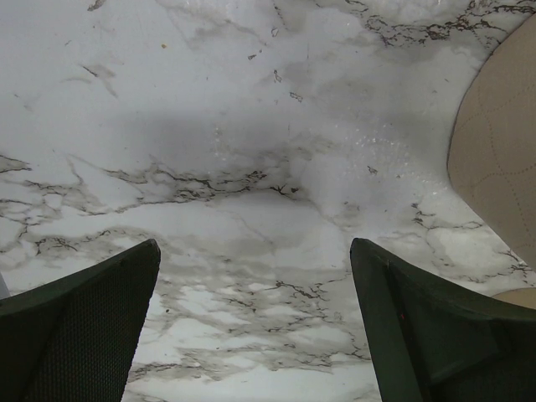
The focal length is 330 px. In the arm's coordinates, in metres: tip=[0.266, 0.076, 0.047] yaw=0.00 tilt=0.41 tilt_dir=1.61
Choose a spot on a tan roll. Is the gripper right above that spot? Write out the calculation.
Tan roll: at (492, 157)
Spot straight below the gripper: (258, 211)
Offset right in the picture ≈ 0.093 m
Offset up in the picture ≈ 0.043 m
Picture right, in the arm's axes = (cos(yaw), sin(yaw)) = (cos(0.00), sin(0.00)) = (1.000, 0.000)
Picture up, in the arm's axes = (-sin(yaw), cos(yaw)) = (0.000, 1.000)
Move = offset right × picture right + offset up × picture up = 0.093 × (1.000, 0.000) + 0.043 × (0.000, 1.000) = (0.093, 0.043) m
New position = tip + move = (0.266, 0.076) + (0.093, 0.043) = (0.359, 0.119) m
Distance to move = √(0.093² + 0.043²) = 0.102 m
Lined up (within 0.02 m)? 0.102 ≥ 0.02, so no
